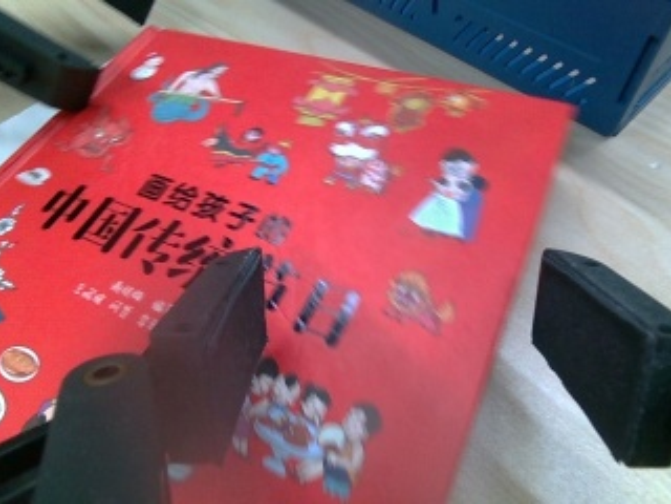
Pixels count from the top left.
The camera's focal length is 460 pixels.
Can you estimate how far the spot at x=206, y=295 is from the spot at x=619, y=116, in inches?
5.9

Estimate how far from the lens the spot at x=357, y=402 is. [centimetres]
8.9

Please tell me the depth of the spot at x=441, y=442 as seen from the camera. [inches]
3.3

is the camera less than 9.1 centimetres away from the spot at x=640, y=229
No

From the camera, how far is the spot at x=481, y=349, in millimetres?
92

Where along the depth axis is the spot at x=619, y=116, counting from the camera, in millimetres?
150

